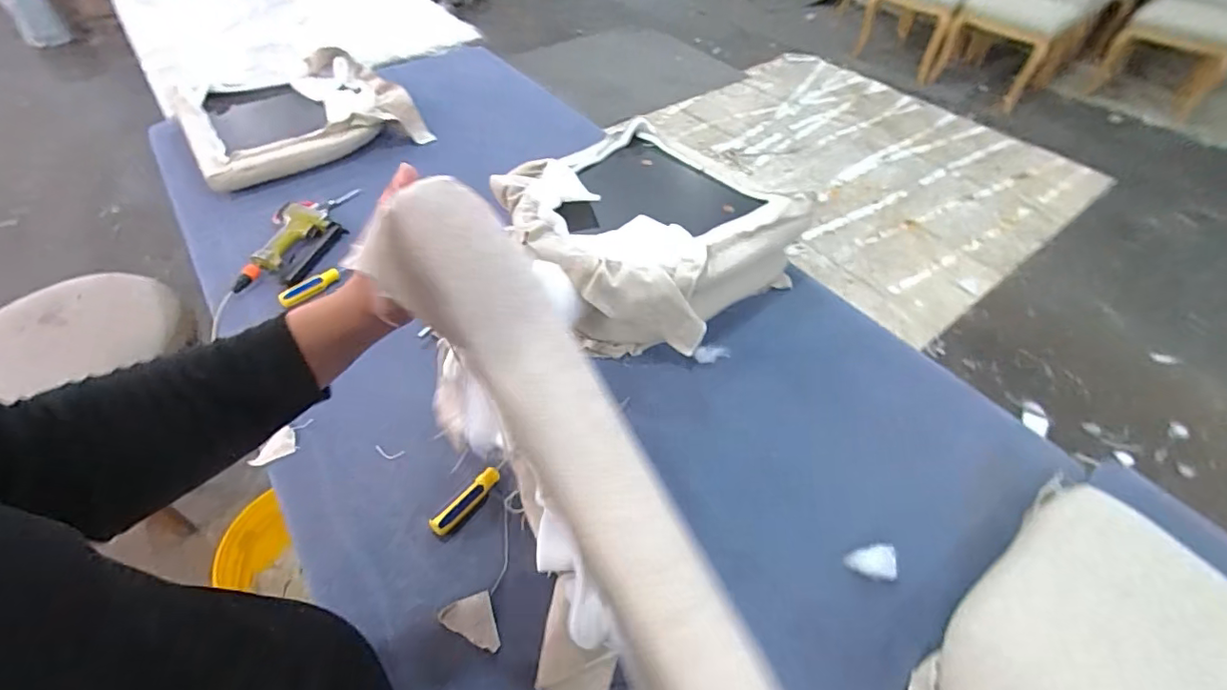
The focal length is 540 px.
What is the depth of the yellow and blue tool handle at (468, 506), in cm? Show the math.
Edge pixels: (433, 533), (499, 472)
Physical size ≈ 12.6 cm
Apparent size = √((499 - 433)² + (533 - 472)²) = 90 px
Distance = focal length × physical size / apparent size = 540 × 12.6 / 90 = 75.6 cm
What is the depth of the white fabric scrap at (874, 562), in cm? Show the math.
Edge pixels: (842, 562), (897, 562)
Physical size ≈ 7.1 cm
Apparent size = 897 - 842 = 55 px
Distance = focal length × physical size / apparent size = 540 × 7.1 / 55 = 69.7 cm
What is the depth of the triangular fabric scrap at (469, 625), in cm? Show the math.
Edge pixels: (479, 591), (493, 653)
Physical size ≈ 7.8 cm
Apparent size = √((493 - 479)² + (653 - 591)²) = 64 px
Distance = focal length × physical size / apparent size = 540 × 7.8 / 64 = 65.8 cm
